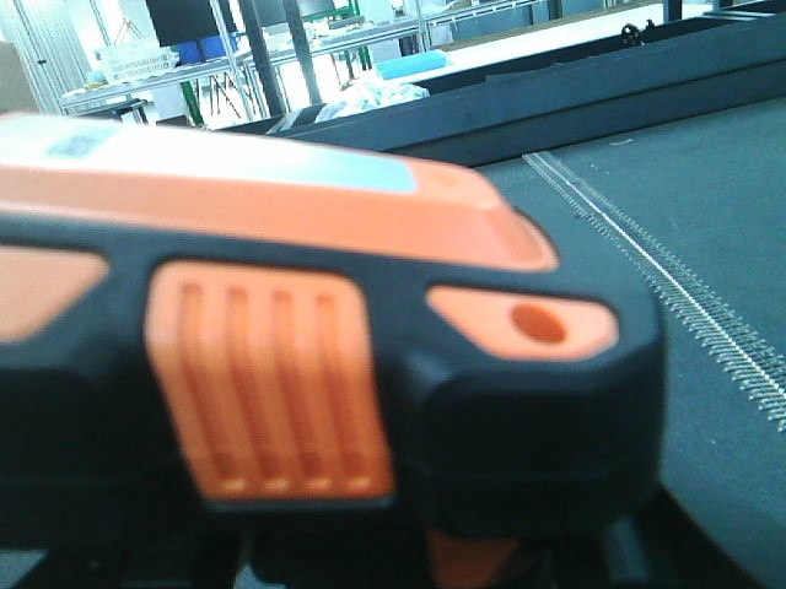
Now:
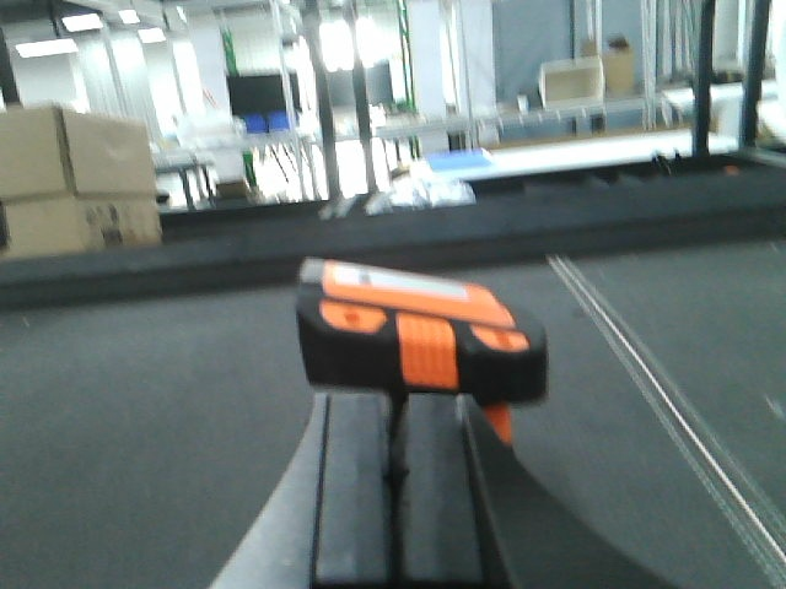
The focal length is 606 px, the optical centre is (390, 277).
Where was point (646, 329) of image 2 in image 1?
[660, 223]
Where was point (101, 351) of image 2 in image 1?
out of view
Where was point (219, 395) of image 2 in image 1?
hidden
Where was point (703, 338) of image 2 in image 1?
[737, 225]
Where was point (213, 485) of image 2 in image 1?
hidden
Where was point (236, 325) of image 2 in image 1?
hidden
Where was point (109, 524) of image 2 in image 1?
out of view
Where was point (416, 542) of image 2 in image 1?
on the gripper
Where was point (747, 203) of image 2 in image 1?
[757, 52]
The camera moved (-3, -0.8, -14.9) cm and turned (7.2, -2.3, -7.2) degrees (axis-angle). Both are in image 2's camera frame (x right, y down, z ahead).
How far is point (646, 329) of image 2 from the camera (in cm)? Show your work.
Match in image 1: (660, 223)
Lens distortion: small
With the camera's turn undone = (660, 223) rotated by (-7.2, 2.3, 7.2) degrees = (690, 335)
Shift in x = 690 − 646 = 44 px
Pixels from centre = 690 − 390 = 300 px
Depth = (focal length × move right − pixels from centre × move ahead) / shift = (606 × (-3) − 300 × (-14.9)) / 44 = (-1818 − (-4470)) / 44 = 2652 / 44 = 60.3 cm
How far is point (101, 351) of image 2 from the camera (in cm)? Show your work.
Match in image 1: out of view, so can't triangulate
Estimated depth ≈ 72.0 cm
